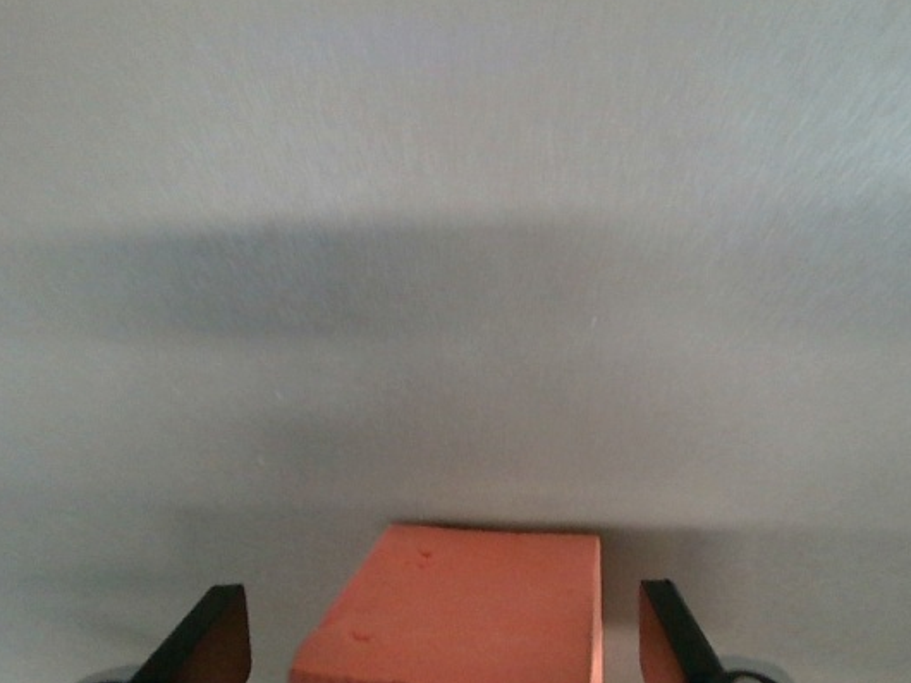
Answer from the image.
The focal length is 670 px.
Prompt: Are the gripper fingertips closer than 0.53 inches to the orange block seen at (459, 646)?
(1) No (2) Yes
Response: (1)

